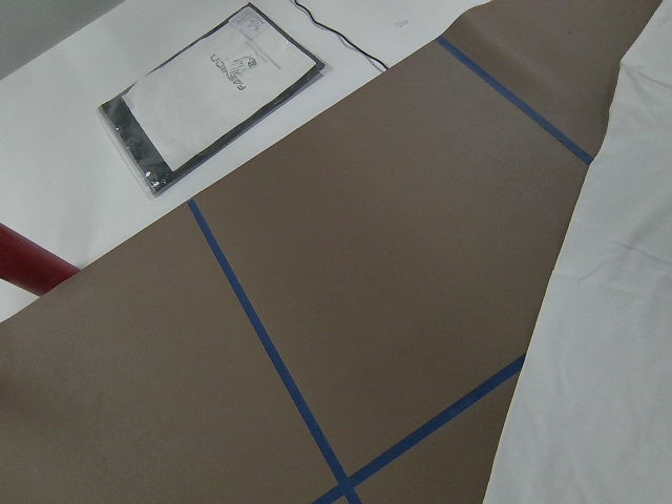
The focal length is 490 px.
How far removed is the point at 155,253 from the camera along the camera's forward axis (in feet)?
2.03

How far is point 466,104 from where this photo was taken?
0.60 meters

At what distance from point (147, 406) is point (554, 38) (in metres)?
0.66

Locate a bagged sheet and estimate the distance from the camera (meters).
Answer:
(215, 88), 0.878 meters

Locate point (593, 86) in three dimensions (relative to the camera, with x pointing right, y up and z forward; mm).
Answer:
(302, 198, 572)

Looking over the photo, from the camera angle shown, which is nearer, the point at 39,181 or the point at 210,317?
the point at 210,317

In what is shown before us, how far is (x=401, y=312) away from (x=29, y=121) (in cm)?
88.2

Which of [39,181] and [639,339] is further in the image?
[39,181]

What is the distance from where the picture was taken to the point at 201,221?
2.050ft

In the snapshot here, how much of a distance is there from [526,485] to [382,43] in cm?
69.9

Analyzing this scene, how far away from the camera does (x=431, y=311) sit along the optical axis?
503 mm

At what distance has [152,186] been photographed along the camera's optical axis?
0.81 metres

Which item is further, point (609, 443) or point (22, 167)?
point (22, 167)

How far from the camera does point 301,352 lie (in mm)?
517

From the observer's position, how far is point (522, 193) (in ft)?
1.75

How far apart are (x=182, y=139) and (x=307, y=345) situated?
0.50 m

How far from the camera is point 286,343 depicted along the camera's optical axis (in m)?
0.53

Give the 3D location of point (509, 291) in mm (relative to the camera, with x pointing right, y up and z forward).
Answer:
(175, -37, 492)
